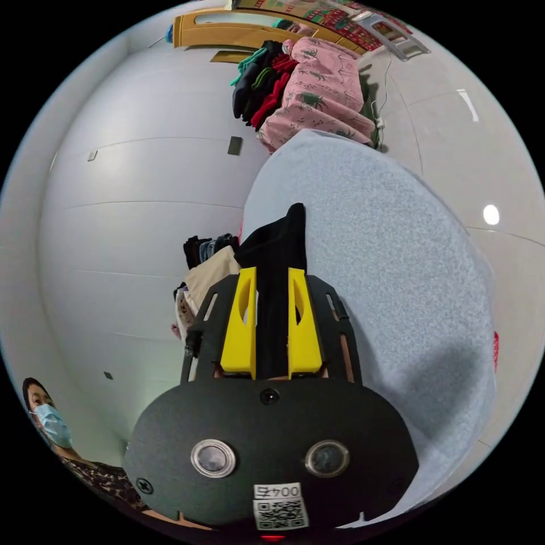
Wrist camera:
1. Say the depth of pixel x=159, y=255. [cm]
about 108.5 centimeters
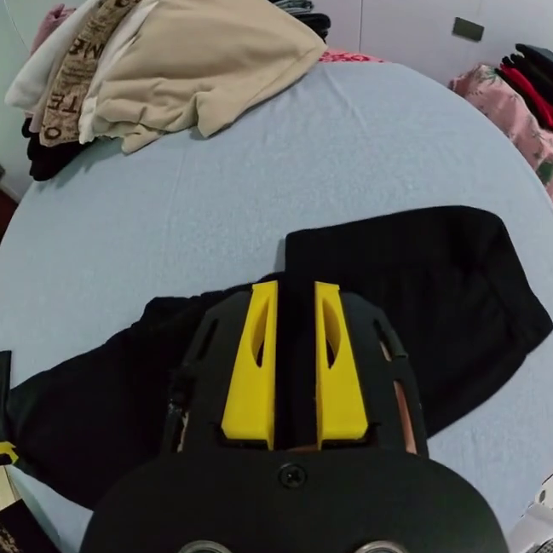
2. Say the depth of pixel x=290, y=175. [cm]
about 30.2 centimeters
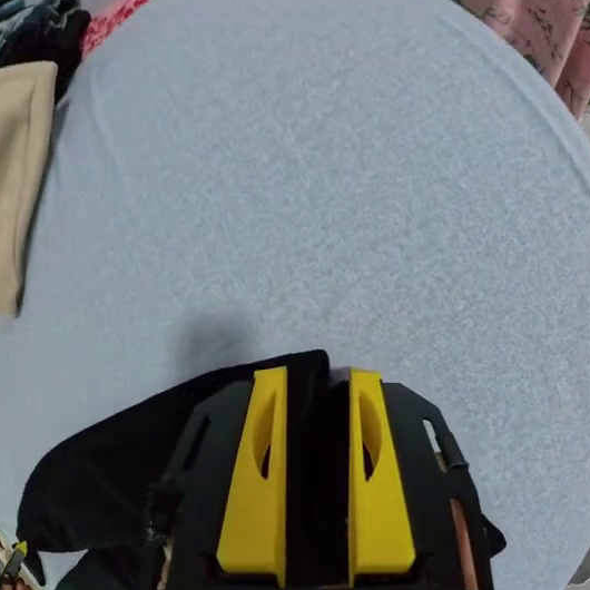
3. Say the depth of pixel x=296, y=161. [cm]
about 21.9 centimeters
